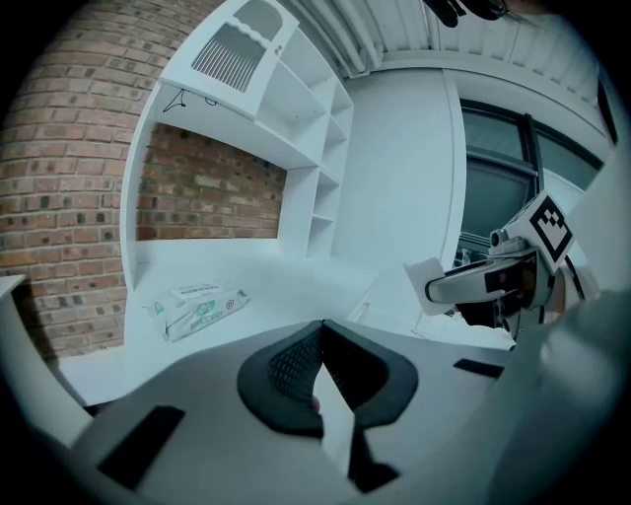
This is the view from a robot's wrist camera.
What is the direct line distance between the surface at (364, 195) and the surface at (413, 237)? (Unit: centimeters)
about 48.1 cm
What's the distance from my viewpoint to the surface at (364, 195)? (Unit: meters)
about 1.089 m
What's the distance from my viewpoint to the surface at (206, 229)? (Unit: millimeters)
about 587 mm
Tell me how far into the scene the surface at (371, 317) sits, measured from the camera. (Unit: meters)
about 1.136 m
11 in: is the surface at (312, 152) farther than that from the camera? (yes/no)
yes
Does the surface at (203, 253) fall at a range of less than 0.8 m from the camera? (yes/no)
yes
